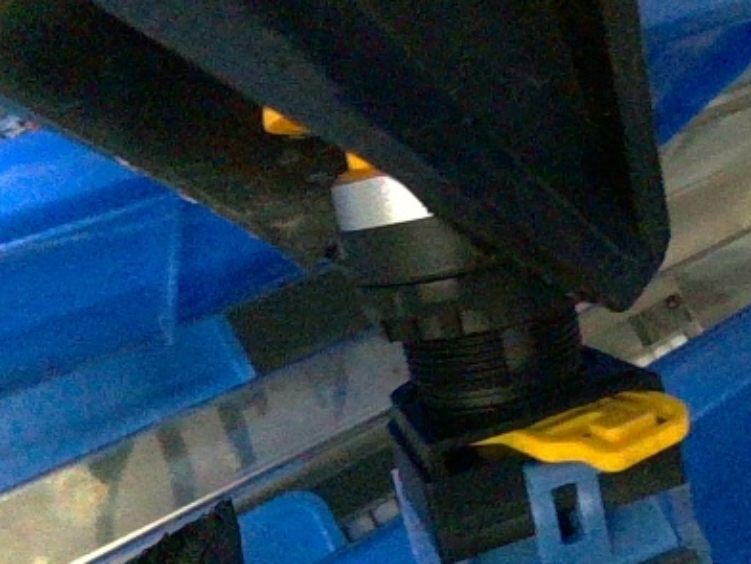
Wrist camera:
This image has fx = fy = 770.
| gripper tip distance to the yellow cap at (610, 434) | 18 mm |
